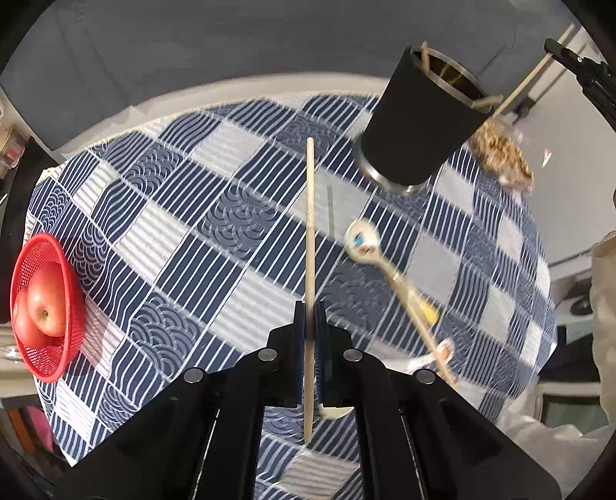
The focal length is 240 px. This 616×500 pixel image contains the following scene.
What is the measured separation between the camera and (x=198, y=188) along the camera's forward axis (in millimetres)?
248

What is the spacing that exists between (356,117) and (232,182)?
0.209 meters

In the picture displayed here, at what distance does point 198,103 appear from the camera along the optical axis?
0.289 metres

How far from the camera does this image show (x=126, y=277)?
208mm

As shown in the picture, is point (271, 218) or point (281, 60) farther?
point (281, 60)

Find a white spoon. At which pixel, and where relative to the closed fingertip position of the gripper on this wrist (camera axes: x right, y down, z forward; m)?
(364,240), offset (0.062, -0.045, 0.123)

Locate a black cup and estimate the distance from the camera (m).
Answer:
(419, 123), 0.181 m

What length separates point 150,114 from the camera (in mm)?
286

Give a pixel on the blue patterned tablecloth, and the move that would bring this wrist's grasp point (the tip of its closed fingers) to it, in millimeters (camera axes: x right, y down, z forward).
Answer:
[185, 230], offset (-131, -55, 102)

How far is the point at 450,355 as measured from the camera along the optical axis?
234mm

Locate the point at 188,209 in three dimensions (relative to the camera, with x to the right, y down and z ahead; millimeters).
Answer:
(-132, -45, 240)

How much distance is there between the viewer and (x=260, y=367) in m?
0.073

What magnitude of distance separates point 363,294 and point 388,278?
35mm

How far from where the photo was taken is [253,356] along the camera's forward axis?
0.080 m

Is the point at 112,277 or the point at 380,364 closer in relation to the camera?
the point at 380,364

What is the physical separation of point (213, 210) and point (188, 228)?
0.033 m

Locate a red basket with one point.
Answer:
(42, 308)

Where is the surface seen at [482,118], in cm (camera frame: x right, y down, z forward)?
(16.3, -12.2, 14.9)

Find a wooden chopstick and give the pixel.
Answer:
(308,238)

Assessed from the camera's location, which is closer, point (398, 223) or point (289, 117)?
point (398, 223)

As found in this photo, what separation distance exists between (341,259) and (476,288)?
0.203 meters

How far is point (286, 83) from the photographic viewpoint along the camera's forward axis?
0.321 m
